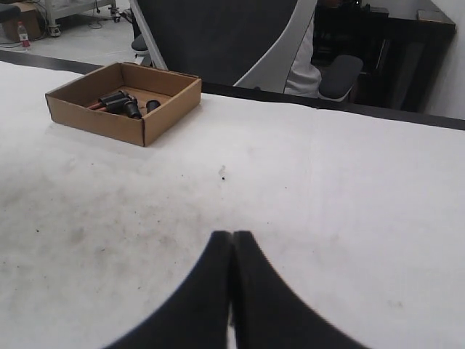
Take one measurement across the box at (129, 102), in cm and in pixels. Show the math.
Physical span ≈ 17.4 cm
Edge pixels: (58, 88), (185, 114)
Apparent span = sqrt((185 - 58)^2 + (114 - 88)^2) = 130 px
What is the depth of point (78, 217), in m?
0.340
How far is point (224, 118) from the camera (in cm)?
52.4
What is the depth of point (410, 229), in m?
0.352
